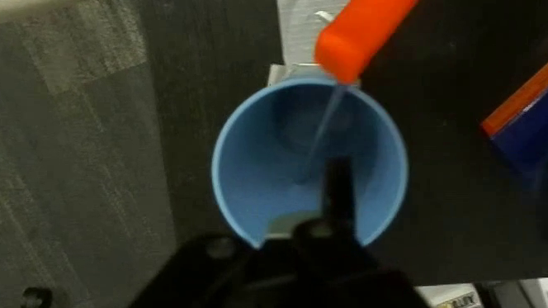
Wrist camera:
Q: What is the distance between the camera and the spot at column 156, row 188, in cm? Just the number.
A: 125.2
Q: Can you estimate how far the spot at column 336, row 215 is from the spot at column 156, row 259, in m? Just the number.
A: 1.215
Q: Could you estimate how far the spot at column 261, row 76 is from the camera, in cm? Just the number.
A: 36.2
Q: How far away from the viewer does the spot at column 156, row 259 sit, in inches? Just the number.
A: 51.2
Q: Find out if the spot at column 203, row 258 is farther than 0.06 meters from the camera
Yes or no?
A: Yes
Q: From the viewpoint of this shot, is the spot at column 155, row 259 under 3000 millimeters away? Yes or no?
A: Yes
